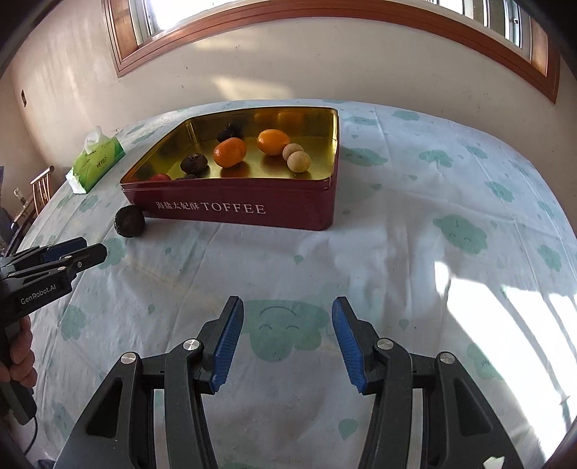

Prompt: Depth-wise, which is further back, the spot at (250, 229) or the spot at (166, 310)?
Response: The spot at (250, 229) is the farther one.

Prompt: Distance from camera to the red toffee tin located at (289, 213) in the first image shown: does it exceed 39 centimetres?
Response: No

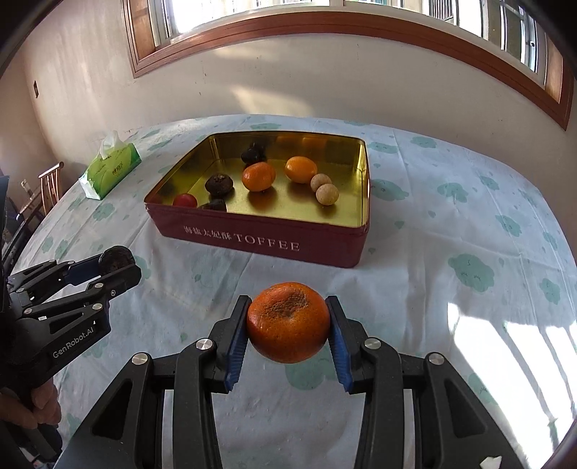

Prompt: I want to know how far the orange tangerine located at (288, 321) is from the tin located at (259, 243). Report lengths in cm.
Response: It comes to 11.9 centimetres.

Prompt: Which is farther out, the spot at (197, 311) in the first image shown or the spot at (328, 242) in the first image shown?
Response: The spot at (328, 242) in the first image shown, I'd say.

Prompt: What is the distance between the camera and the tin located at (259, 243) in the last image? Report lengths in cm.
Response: Depth: 20.1 centimetres.

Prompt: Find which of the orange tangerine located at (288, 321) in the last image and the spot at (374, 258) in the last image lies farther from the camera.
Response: The spot at (374, 258) in the last image is further away.

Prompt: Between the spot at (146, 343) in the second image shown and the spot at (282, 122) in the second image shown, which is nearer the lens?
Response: The spot at (146, 343) in the second image shown, it seems.

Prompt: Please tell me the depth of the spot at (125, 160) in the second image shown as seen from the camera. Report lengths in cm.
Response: I'd estimate 34.9 centimetres.

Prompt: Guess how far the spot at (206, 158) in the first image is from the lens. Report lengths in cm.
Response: It's 26.6 centimetres away.

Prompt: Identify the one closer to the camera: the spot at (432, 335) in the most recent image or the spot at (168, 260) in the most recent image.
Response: Should be the spot at (432, 335) in the most recent image.

